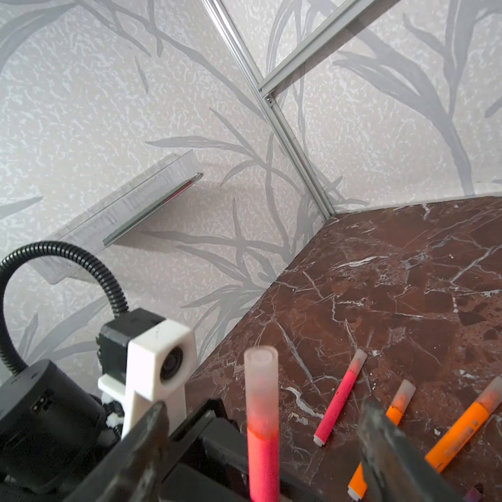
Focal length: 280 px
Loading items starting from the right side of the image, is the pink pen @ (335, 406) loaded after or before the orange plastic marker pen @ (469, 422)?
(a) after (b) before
a
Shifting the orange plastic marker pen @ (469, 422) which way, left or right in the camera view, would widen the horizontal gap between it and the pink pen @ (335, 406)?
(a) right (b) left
a
